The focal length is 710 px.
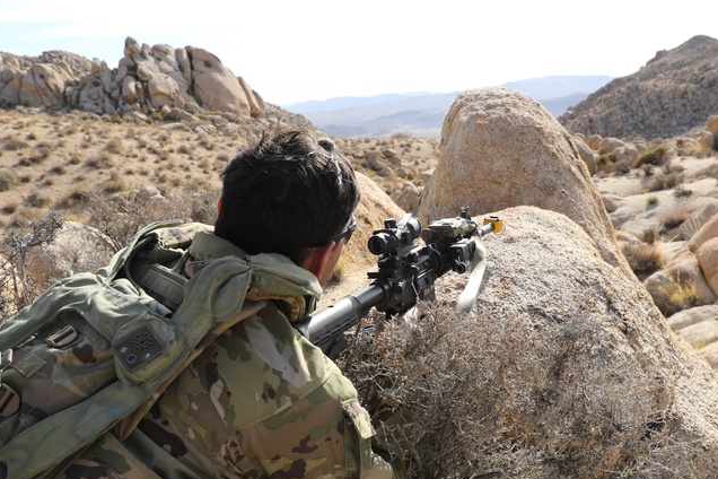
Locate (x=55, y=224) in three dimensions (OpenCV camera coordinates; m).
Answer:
(-2.66, -0.13, 6.42)

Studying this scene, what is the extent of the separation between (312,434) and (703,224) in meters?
16.9

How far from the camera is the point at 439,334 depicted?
2.48m

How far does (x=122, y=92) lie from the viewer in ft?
113

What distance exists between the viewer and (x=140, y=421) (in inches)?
68.1

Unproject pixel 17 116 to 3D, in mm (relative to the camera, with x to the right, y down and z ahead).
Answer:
(-13270, -4737, 28809)

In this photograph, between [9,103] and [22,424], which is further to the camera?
[9,103]

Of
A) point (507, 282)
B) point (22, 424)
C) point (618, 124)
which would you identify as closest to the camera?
point (22, 424)

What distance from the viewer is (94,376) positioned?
170 centimetres

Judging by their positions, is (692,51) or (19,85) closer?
(19,85)

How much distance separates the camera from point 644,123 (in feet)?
162

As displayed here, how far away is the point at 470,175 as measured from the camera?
7040mm

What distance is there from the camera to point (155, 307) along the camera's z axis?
69.6 inches

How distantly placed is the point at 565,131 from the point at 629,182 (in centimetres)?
1895

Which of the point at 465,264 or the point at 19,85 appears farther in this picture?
the point at 19,85

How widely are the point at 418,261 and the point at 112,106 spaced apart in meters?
33.9

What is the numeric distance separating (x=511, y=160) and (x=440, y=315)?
4579 millimetres

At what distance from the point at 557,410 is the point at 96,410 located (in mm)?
1907

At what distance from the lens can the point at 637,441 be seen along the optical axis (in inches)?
130

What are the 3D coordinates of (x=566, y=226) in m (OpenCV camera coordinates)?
(1.49, -0.09, 5.00)

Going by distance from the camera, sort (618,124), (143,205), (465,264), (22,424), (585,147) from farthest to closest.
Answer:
(618,124) → (585,147) → (143,205) → (465,264) → (22,424)

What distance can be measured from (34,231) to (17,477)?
14.6 ft

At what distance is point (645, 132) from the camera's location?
4844cm
